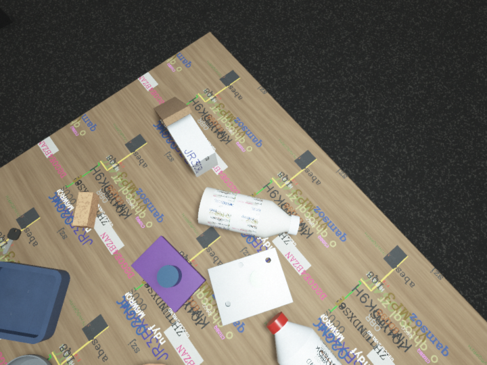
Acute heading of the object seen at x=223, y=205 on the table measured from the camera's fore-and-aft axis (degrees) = 77
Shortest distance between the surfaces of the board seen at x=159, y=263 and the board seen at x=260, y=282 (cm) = 0.8
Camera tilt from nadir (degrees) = 16
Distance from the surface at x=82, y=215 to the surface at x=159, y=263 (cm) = 14.6
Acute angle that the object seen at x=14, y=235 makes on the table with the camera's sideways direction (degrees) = 73
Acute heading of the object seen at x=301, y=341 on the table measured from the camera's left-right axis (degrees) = 49
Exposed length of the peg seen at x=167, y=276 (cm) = 2.5
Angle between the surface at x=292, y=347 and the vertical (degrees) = 54
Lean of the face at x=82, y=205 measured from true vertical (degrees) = 90
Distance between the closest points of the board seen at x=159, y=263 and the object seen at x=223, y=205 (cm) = 5.5
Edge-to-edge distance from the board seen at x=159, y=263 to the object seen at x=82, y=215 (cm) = 9.4
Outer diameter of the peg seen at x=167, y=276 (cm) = 3.2
